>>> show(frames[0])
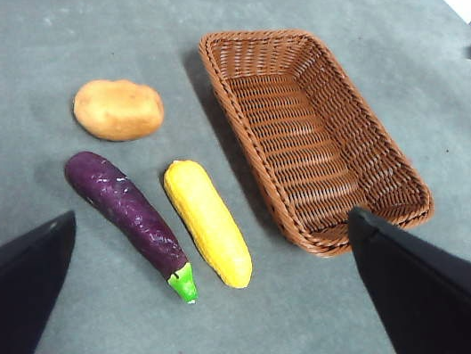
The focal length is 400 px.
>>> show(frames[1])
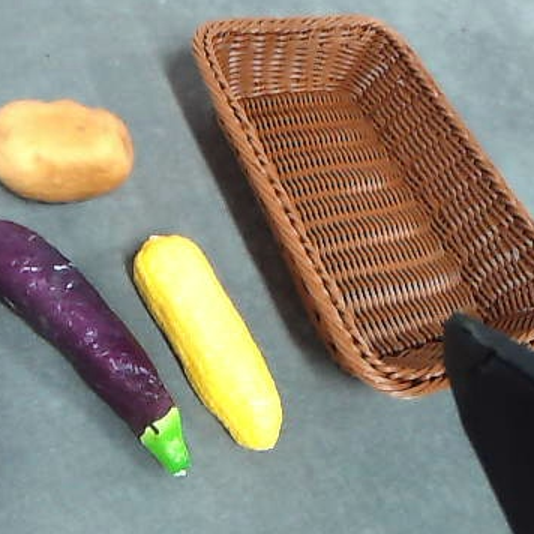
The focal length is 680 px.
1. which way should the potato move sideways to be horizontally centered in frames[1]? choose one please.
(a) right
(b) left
(a)
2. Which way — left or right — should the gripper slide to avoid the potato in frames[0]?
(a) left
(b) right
(b)
